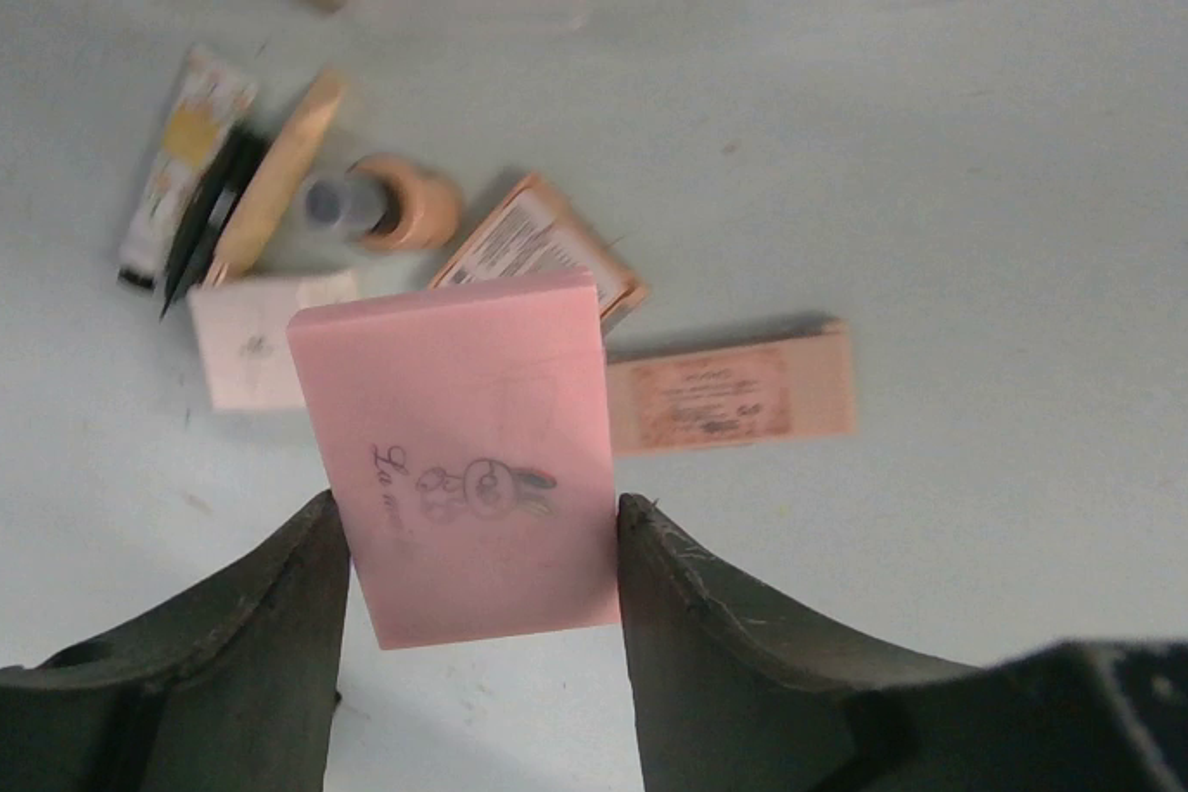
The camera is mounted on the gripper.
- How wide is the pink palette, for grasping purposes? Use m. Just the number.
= 0.05
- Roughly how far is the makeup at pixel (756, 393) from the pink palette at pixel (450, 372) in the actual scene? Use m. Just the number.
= 0.21
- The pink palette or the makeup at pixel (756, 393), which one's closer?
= pink palette
